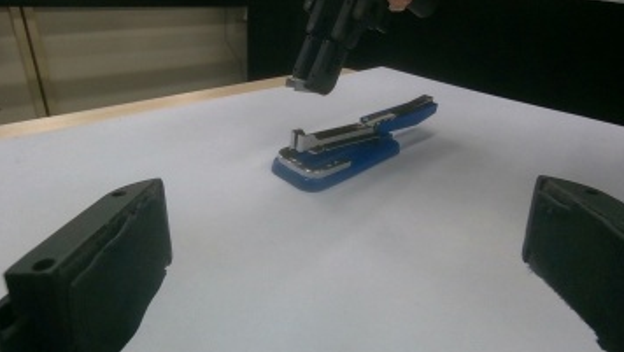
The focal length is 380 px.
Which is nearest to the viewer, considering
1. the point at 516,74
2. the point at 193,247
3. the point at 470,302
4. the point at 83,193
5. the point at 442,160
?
the point at 470,302

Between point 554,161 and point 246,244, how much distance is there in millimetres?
347

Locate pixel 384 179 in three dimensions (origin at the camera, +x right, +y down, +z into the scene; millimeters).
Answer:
(64, 3, 339)

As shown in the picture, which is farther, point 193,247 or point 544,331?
point 193,247

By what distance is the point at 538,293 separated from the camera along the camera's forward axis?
229 millimetres

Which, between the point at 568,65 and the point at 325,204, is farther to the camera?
the point at 568,65

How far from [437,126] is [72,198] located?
0.394 metres

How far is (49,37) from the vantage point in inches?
50.01

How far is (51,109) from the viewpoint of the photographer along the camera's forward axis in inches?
53.29

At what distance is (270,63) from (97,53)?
653 mm

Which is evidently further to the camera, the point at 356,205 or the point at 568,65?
the point at 568,65

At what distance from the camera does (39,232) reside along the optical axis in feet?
0.790

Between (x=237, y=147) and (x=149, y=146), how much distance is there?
8.2 cm

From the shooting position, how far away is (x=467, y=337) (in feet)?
0.646

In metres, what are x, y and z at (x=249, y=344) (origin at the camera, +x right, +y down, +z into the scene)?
(-0.030, 0.081, 0.183)

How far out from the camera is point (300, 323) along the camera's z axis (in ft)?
0.644

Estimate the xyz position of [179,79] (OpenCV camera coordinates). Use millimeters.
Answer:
(-583, -425, 1660)

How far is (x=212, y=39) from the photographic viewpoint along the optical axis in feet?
5.568

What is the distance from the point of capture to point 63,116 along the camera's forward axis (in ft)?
1.482

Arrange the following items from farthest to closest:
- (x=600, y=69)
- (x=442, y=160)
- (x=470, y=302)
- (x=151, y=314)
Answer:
(x=600, y=69)
(x=442, y=160)
(x=470, y=302)
(x=151, y=314)

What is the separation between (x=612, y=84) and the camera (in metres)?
0.662

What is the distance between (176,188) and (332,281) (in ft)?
0.493

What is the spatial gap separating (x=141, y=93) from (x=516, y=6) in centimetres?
138.1
